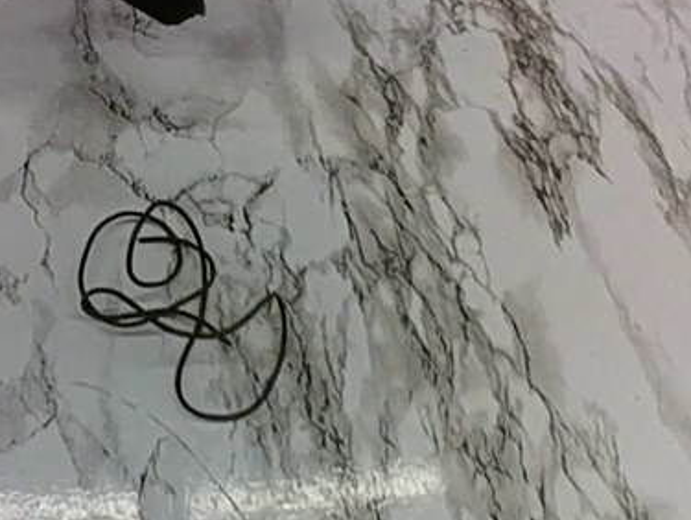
Query: Say the depth of the spot at pixel (596, 109). [centimetres]
Result: ~32.9 cm.
Query: How far does the spot at pixel (146, 227) sit from the spot at pixel (596, 109)? [centimetres]
Result: ~24.5 cm.
Query: How far into the scene is the spot at pixel (273, 120), counting from the camera? [centimetres]
Result: ~26.6 cm.
Query: So how much further back is the spot at pixel (172, 50) than the spot at pixel (164, 487), then? [centimetres]
Result: ~6.8 cm.
Query: What depth would a depth sensor at the camera report for the spot at pixel (117, 316)? [centimetres]
Result: ~21.7 cm.
Query: From this vantage point, how far off is the spot at pixel (489, 201)? [centimetres]
Result: ~28.1 cm.
